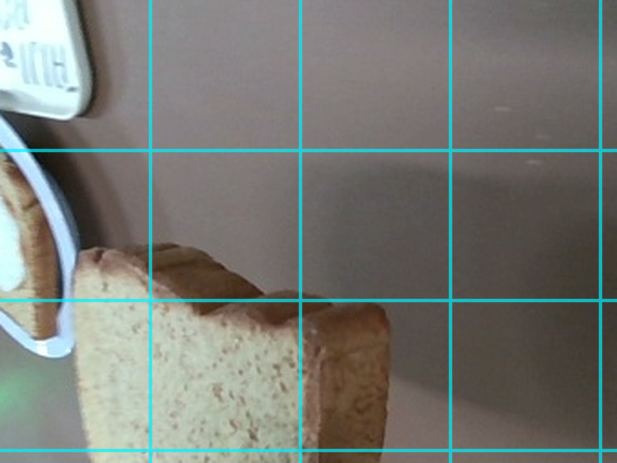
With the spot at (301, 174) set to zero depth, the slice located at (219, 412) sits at -0.196 metres.
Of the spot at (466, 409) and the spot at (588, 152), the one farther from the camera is the spot at (466, 409).
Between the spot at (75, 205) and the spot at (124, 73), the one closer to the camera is the spot at (124, 73).
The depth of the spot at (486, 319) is 0.319 metres.
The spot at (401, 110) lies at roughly 0.312 metres from the camera.
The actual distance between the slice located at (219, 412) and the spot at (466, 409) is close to 0.207 metres.
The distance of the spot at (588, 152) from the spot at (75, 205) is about 0.391 metres.
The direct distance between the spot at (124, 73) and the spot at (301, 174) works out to 0.144 metres.
